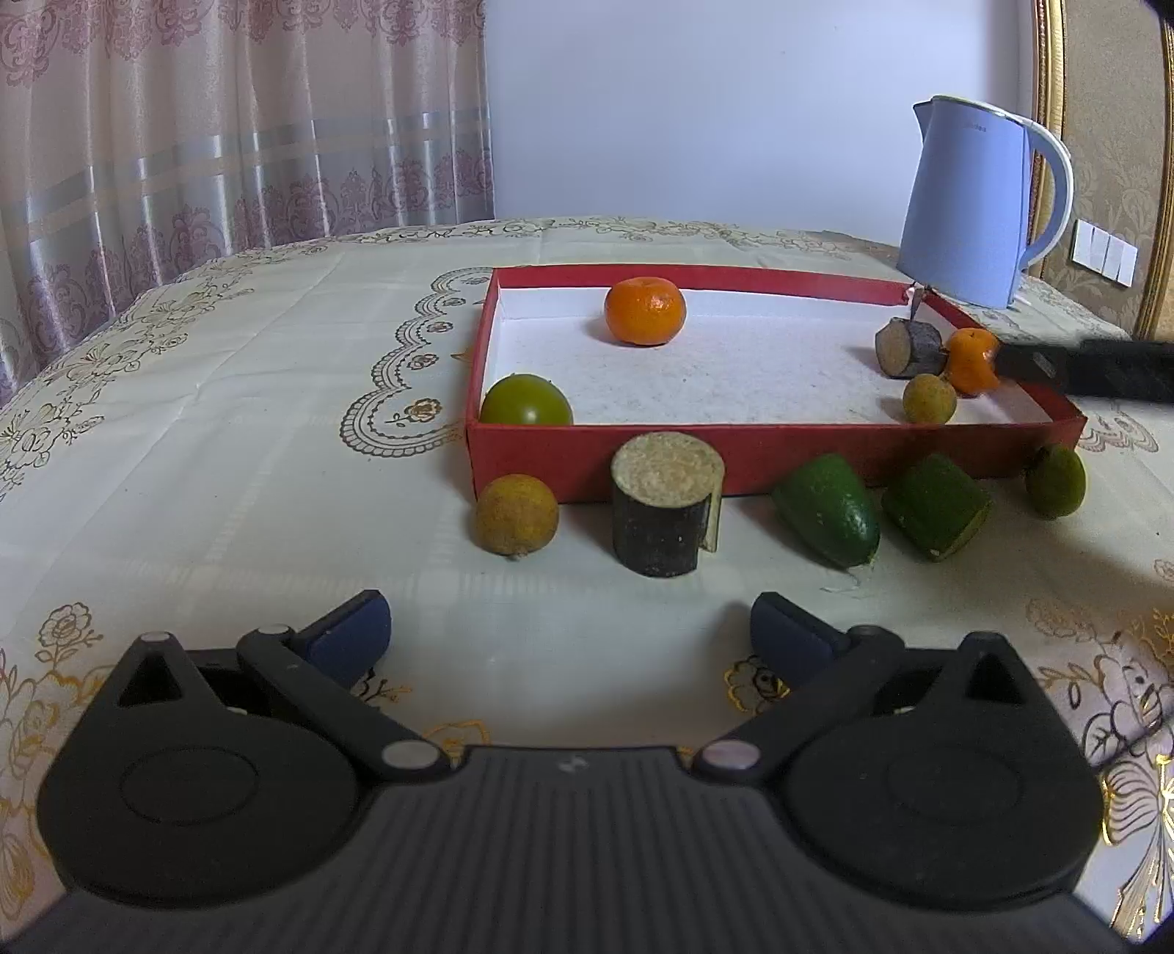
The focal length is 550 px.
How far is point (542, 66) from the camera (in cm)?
103.5
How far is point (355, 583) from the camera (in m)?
0.166
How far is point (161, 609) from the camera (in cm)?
14.8
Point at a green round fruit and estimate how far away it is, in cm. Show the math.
Position in the image: (527, 401)
Endpoints: (483, 398), (567, 400)
Size in pixels = sqrt((567 - 483)^2 + (400 - 398)^2) = 84 px
Real size: about 3.1 cm
Depth = focal length * real size / size in pixels = 550 * 3.1 / 84 = 20.3 cm
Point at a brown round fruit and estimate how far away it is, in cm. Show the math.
Position in the image: (516, 514)
Endpoints: (506, 557), (526, 474)
Size in pixels = sqrt((526 - 506)^2 + (557 - 474)^2) = 85 px
Real size: about 2.7 cm
Depth = focal length * real size / size in pixels = 550 * 2.7 / 85 = 17.5 cm
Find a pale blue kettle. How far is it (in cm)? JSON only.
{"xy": [969, 213], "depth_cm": 42.8}
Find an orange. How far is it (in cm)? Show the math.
Position in the image: (644, 310)
Endpoints: (604, 311), (687, 311)
Size in pixels = 687 - 604 = 83 px
Real size: about 4.7 cm
Depth = focal length * real size / size in pixels = 550 * 4.7 / 83 = 31.1 cm
